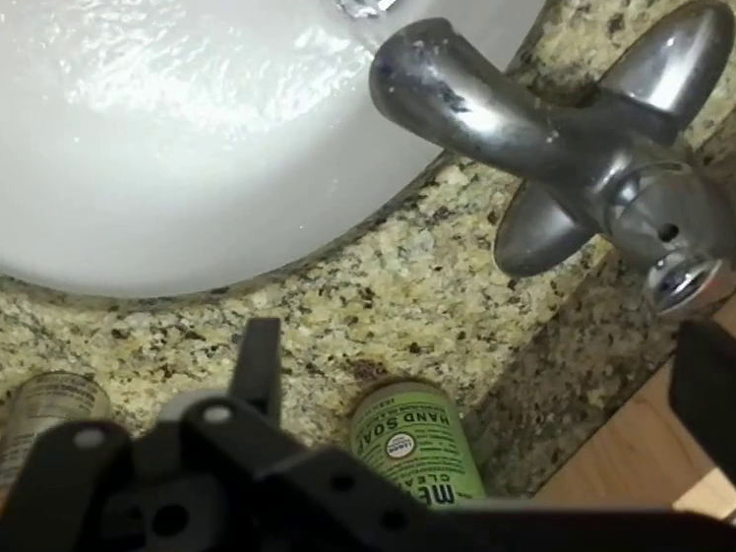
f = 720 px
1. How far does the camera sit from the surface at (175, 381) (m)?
It's roughly 0.412 metres from the lens.
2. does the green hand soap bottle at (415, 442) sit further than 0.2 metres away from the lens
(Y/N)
Y
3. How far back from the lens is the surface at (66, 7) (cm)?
40.0 centimetres or so.
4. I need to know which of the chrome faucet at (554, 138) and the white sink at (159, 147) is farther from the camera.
That would be the white sink.
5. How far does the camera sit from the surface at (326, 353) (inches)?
Its depth is about 16.3 inches.
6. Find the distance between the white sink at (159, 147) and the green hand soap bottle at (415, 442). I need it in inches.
Just about 9.1 inches.
